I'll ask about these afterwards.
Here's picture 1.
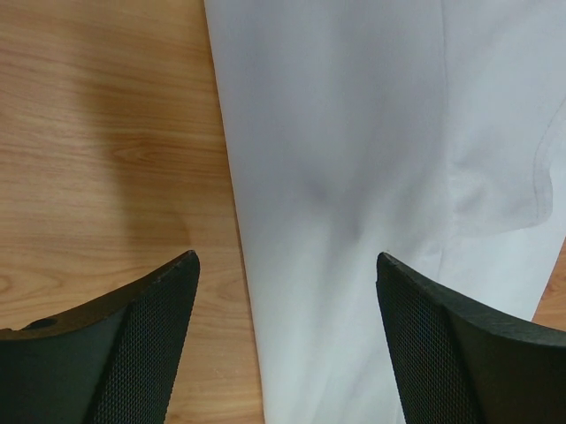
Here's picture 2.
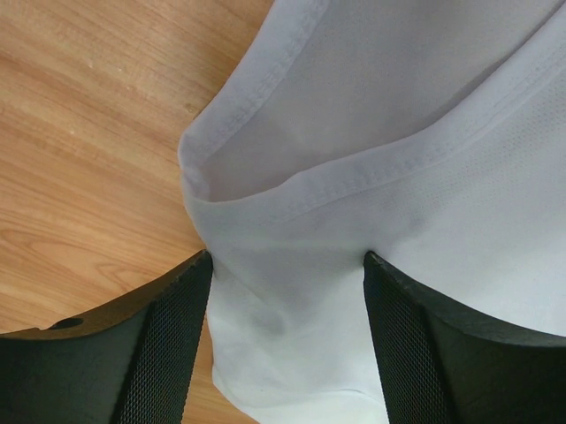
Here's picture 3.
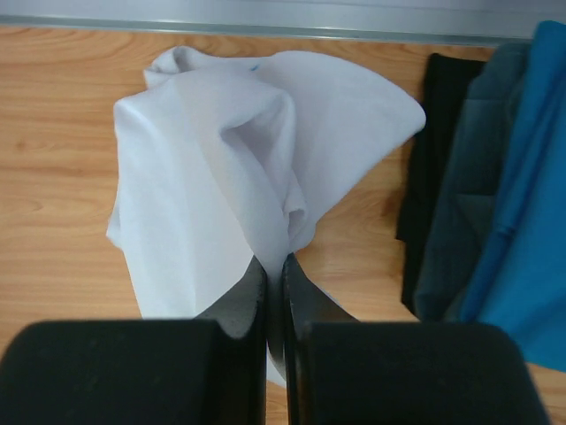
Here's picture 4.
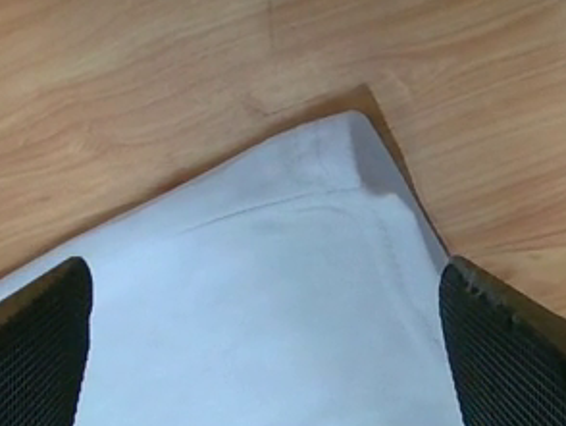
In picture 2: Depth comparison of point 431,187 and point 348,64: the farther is point 431,187.
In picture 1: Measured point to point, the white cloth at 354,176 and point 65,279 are 0.137 meters apart.
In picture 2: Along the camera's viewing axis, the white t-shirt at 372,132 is 0.114 meters out.
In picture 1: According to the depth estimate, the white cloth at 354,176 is 0.167 meters from the camera.
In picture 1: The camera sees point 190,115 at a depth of 0.133 meters.
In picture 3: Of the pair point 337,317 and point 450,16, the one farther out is point 450,16.
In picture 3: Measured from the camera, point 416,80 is 0.288 meters away.
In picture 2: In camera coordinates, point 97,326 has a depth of 0.071 meters.
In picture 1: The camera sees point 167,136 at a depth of 0.134 meters.
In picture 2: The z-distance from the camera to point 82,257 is 0.161 meters.
